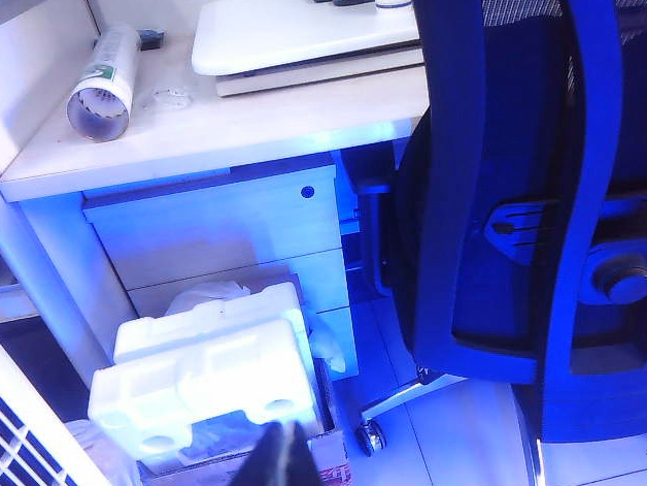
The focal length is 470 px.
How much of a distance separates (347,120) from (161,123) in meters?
0.25

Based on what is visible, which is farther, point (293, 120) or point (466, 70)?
point (293, 120)

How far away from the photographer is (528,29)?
38.3 centimetres

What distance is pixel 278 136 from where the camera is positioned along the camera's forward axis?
55.9 centimetres

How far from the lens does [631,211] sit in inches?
18.19

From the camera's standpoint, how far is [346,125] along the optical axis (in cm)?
56.3

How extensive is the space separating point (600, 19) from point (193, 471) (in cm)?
69.5

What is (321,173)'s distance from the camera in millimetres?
798

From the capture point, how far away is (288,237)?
862mm

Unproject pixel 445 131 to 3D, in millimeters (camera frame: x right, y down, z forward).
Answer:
(109, -99, 414)

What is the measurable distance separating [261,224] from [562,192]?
512 mm

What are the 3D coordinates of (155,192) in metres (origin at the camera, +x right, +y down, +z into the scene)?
(-0.274, -0.082, 0.769)

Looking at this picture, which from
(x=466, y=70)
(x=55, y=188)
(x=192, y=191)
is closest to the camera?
(x=466, y=70)

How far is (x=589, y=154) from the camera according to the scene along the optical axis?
0.40 metres

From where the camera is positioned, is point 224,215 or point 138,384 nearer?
point 138,384

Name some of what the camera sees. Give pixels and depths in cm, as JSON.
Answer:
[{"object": "chair", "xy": [521, 200], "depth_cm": 48.1}]

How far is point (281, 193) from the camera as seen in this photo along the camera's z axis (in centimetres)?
80.4

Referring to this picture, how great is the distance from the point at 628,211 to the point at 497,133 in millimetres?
159
